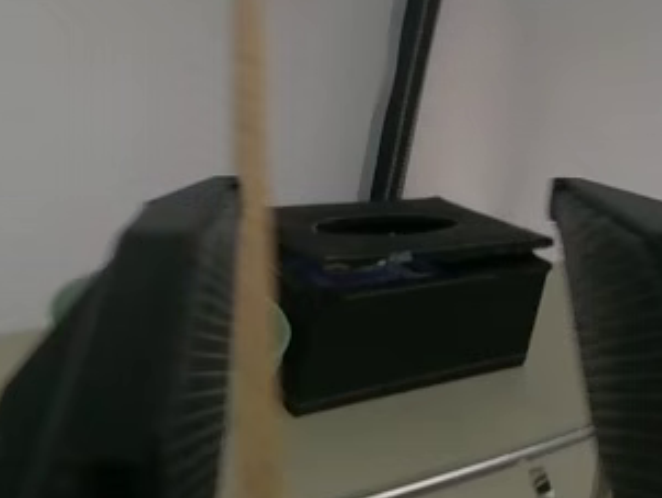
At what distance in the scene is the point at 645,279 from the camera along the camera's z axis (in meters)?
0.08

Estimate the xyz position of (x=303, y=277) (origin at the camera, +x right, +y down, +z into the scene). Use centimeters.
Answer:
(-1.5, 1.5, 49.6)

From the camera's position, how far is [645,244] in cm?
7.8

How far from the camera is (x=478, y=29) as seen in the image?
35.81 inches

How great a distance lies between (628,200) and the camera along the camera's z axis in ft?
0.30

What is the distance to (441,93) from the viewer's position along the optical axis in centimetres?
92.1

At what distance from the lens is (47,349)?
0.07 metres

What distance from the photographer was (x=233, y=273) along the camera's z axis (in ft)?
0.31

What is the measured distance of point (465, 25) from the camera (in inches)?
35.29

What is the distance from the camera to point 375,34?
2.811ft

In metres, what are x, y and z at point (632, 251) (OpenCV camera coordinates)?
(0.027, 0.000, 0.079)
